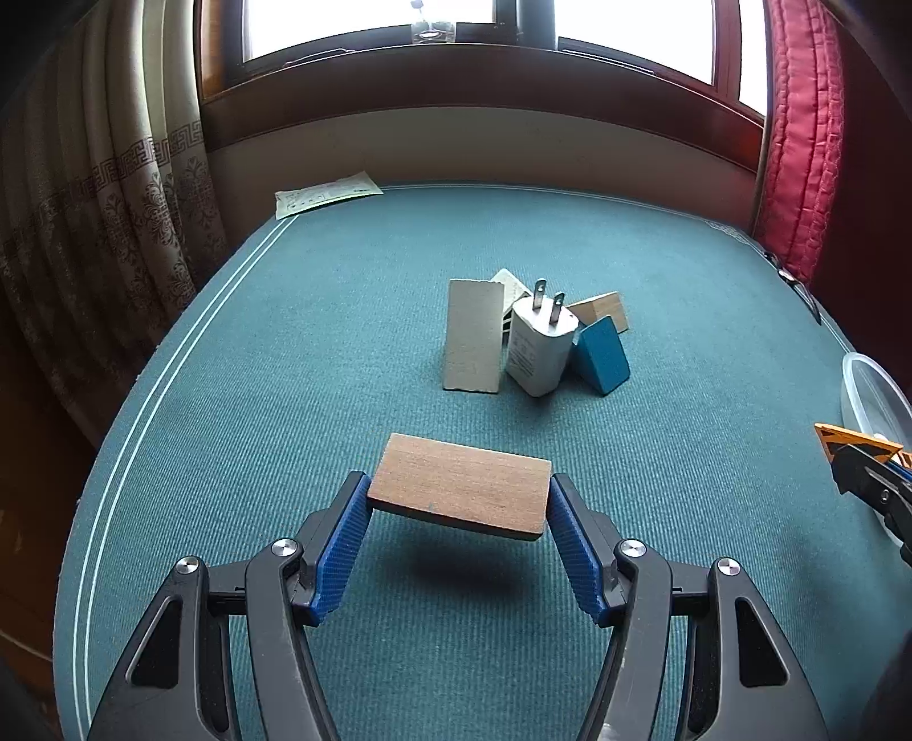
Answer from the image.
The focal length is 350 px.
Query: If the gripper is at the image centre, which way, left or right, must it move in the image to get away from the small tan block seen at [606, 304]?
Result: left
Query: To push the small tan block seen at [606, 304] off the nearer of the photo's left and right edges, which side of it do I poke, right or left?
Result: left
